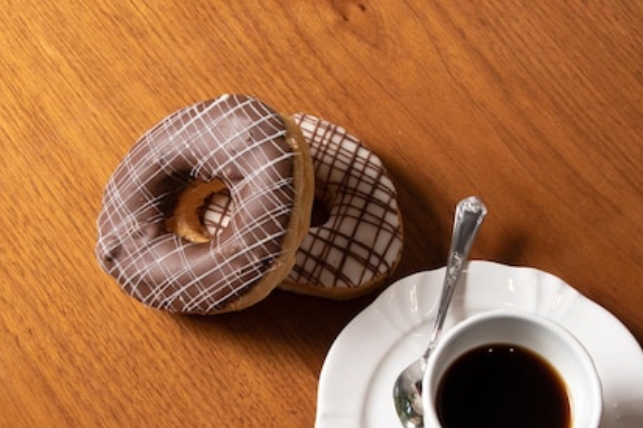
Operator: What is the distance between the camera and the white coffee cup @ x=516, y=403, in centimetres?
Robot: 59 cm
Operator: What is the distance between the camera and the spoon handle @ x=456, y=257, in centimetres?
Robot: 61 cm
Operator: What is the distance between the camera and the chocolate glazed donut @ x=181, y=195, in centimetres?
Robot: 63 cm
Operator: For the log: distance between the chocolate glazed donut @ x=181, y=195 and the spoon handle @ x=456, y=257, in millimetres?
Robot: 114 mm
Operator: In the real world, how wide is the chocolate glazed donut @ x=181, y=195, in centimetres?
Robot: 9 cm
